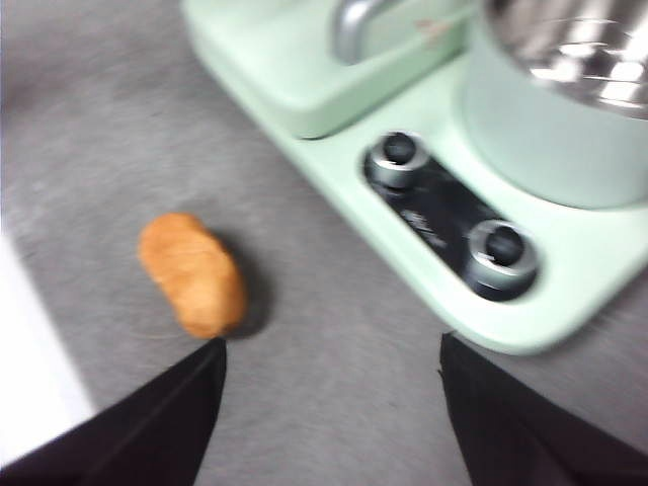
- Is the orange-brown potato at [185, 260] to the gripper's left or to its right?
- left
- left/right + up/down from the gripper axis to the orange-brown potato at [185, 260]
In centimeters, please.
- 9.4 centimetres left / 4.5 centimetres down
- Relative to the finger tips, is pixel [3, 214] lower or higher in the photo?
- higher
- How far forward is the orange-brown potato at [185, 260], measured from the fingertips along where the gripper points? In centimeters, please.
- 16.4 centimetres
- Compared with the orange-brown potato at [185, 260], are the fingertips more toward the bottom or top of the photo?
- bottom
